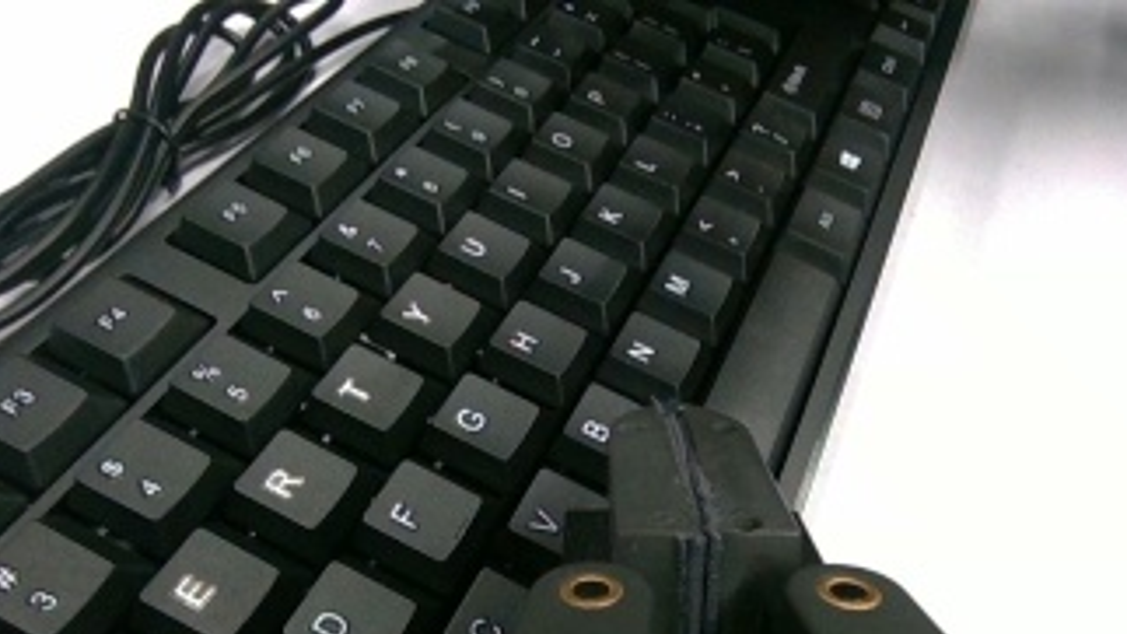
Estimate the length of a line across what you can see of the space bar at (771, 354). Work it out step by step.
Physical span ≈ 1.6 cm
Opposite edges: (738, 339), (814, 374)
Span in pixels = √((814 − 738)² + (374 − 339)²) = 84 px
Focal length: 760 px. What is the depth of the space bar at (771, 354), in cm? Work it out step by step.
Depth = focal length × physical span ÷ span in pixels = 760 × 1.6 ÷ 84 = 14.5 cm
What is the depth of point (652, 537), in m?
0.07
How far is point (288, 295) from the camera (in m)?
0.13
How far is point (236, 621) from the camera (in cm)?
10.1
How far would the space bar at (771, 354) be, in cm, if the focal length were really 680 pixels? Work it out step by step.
Depth = focal length × physical span ÷ span in pixels = 680 × 1.6 ÷ 84 = 13.0 cm
